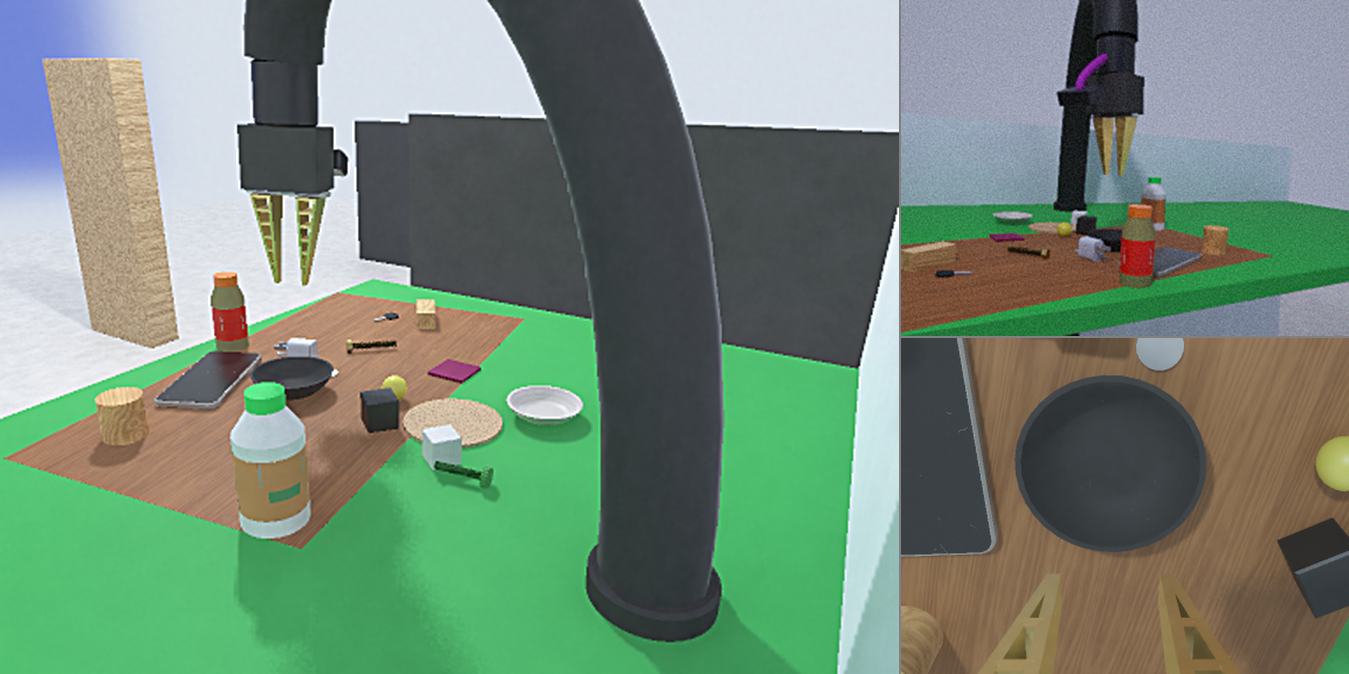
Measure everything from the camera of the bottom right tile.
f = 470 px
how far left or right do the fingers have to go to be in line with the ball
Use a full sentence. -> To be in line with the ball, the fingertips should slide 112 mm right.
How far ahead of your fingertips is the cube located at (1327, 568), counting only the way the gripper faces? Use a full sentence. -> The forward distance from the fingertips along the approach axis to the cube located at (1327, 568) is 92 mm.
If the hand keeps moving straight where it points, how far until the fingertips are level with the bowl? Use a full sentence. -> Projected onto the approach axis, the distance from the fingertips to the bowl comes to 123 mm.
I need to center on the cube located at (1327, 568). Shift left or right? Use a full sentence. -> From the hand's current position, the cube located at (1327, 568) is to the right.
What is the distance between the camera and the ball? Use a full sentence. -> The ball has a depth from the camera of 223 mm.
